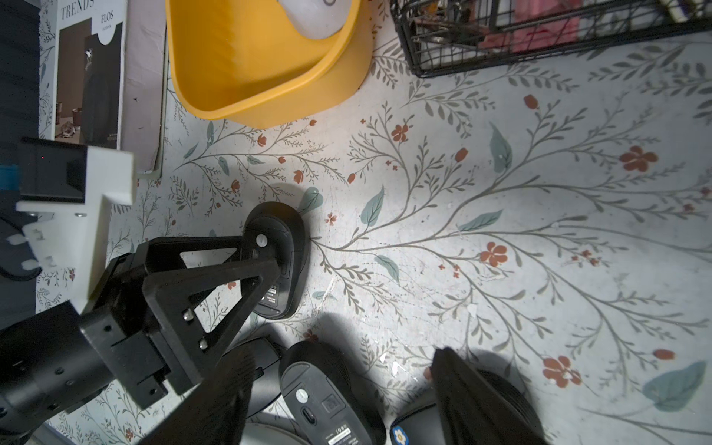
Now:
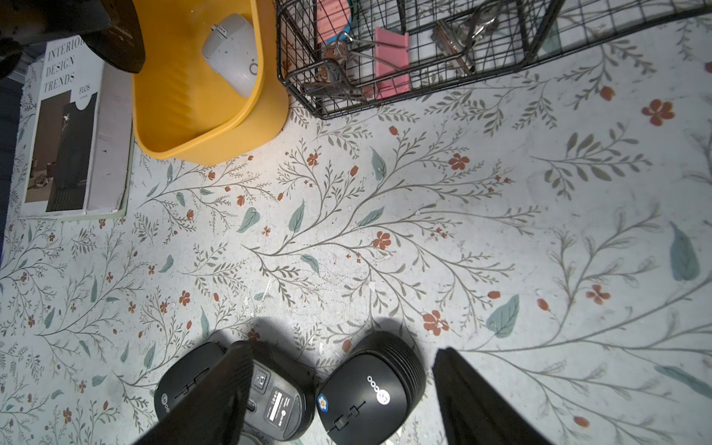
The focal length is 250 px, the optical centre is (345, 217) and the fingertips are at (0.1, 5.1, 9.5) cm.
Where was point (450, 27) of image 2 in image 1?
out of view
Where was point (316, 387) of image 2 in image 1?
[384, 408]
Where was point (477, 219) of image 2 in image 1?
[656, 247]
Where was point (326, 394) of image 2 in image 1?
[406, 428]
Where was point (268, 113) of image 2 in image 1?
[353, 64]
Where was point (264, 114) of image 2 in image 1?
[349, 65]
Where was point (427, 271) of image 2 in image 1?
[558, 305]
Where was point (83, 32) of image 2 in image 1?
out of view
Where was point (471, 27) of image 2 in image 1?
out of view
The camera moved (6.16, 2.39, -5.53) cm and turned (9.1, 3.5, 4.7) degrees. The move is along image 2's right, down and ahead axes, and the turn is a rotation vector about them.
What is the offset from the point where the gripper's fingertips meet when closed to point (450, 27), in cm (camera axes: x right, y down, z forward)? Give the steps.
Same point in image 1: out of view, so can't triangulate
Depth by eye ≈ 22.5 cm
Right of the camera ≈ 9.6 cm
Down from the camera ≈ -16.0 cm
From the fingertips = (right, down, depth) - fingertips = (9.6, -16.0, 22.5) - (0.1, 5.1, 9.5) = (9.5, -21.1, 13.0) cm
Between the fingers? no
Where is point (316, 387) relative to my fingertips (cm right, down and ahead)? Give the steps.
Same point in image 1: (384, 408)
Lens distortion: small
Without the rotation = (384, 408) rotated by (-9.1, -3.5, -4.7) degrees = (393, 474)
Shift in y = 474 - 387 = 87 px
Pixels from centre = 474 - 217 = 257 px
Depth = (focal length × move down - pixels from centre × move ahead) / shift = (250 × 2.39 - 257 × (-5.53)) / 87 = (597.5 - (-1421.21)) / 87 = 2018.71 / 87 = 23.2 cm
Right of the camera ≈ -2.7 cm
Down from the camera ≈ 14.7 cm
From the fingertips = (right, down, depth) - fingertips = (-2.7, 14.7, 23.2) - (0.1, 5.1, 9.5) = (-2.8, 9.6, 13.7) cm
Between the fingers? no
